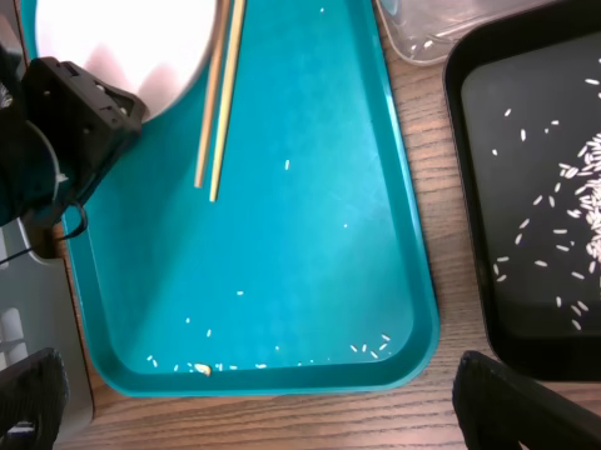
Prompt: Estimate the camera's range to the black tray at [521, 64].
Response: 23.1 centimeters

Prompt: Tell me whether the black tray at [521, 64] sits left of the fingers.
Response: no

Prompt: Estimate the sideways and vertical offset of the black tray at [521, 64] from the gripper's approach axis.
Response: right 15.0 centimeters, then up 5.8 centimeters

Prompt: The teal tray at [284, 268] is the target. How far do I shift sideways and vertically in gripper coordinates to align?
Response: right 1.8 centimeters, then down 8.4 centimeters

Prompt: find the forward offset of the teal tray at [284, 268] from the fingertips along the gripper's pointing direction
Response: 18.8 centimeters

